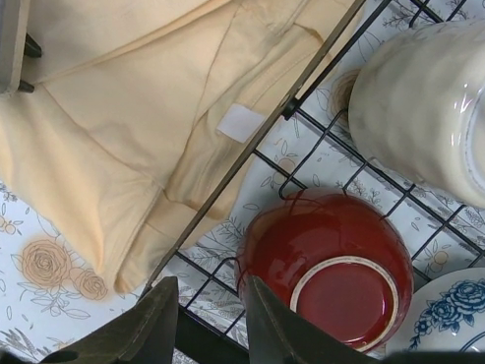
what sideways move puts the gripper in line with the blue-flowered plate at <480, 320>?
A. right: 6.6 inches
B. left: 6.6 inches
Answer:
A
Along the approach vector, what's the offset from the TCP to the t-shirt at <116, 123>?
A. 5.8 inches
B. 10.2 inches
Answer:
A
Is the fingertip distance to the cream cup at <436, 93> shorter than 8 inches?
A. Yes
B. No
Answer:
A
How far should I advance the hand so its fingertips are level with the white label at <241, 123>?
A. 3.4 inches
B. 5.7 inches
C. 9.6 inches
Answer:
B
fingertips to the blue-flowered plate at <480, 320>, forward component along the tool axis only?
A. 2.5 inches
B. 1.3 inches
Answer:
B
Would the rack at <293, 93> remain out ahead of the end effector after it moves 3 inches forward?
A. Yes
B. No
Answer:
A
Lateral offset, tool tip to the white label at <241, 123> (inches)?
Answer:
right: 0.7 inches
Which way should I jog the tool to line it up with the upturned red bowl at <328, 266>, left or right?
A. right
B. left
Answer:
A
